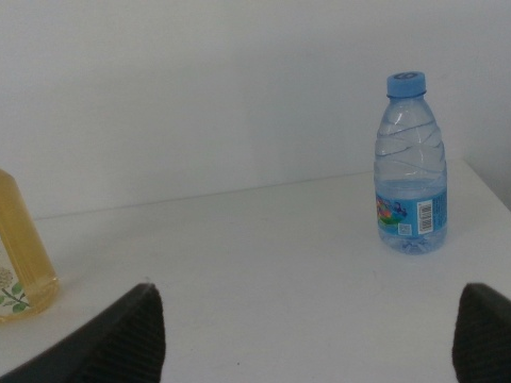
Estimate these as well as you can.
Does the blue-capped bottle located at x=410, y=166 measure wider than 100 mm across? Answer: nope
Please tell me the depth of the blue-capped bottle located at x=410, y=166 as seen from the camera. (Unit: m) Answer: Around 0.412 m.
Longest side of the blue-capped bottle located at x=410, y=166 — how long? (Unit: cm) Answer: Approximately 16.4 cm.
